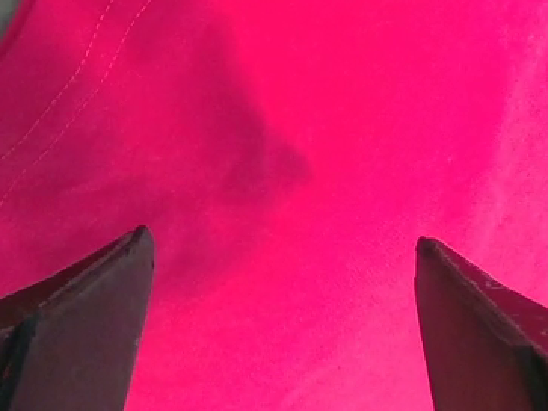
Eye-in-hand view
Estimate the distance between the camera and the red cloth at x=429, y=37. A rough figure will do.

Approximately 186 mm

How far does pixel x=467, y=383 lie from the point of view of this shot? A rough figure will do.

Approximately 102 mm

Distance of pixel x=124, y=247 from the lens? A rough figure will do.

Approximately 134 mm

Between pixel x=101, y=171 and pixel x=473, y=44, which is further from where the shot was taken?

Pixel x=473, y=44

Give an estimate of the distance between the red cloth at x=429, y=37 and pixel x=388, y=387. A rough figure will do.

Approximately 192 mm

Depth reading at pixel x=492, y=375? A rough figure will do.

Approximately 88 mm

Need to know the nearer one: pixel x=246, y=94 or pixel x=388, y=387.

Pixel x=246, y=94

